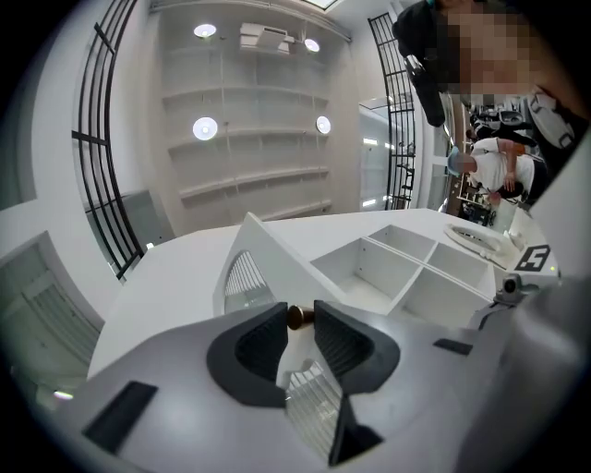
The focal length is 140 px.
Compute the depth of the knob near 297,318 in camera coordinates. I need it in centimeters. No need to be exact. approximately 11 centimeters
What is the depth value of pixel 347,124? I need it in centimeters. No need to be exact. approximately 404 centimeters
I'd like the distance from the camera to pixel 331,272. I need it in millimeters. approximately 638 millimeters
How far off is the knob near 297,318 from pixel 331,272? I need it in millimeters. approximately 569 millimeters
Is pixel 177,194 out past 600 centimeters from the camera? no
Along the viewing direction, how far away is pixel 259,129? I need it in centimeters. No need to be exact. approximately 348 centimeters
